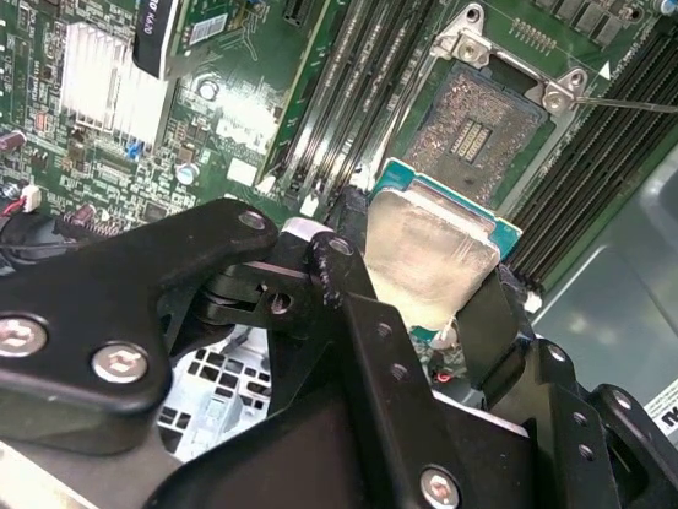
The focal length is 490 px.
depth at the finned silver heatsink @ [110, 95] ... 22.0 cm
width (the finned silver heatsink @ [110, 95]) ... 4.7 cm
